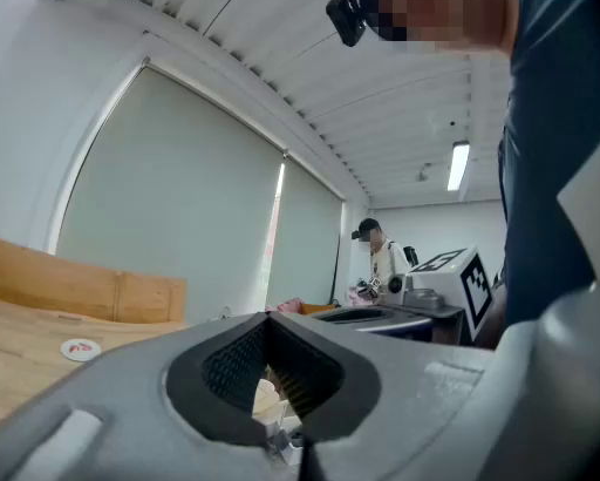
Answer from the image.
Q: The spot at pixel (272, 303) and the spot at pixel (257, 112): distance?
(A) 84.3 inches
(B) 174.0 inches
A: (A)
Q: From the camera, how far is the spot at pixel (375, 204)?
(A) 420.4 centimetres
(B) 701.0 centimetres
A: (A)
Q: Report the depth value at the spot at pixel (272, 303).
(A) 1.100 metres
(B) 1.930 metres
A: (B)
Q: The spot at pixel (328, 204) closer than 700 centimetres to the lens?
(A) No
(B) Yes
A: (B)
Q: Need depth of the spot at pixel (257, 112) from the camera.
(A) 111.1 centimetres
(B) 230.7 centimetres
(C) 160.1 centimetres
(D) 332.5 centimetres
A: (C)
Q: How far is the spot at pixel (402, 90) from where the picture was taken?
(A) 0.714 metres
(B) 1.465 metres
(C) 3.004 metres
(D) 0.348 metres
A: (B)
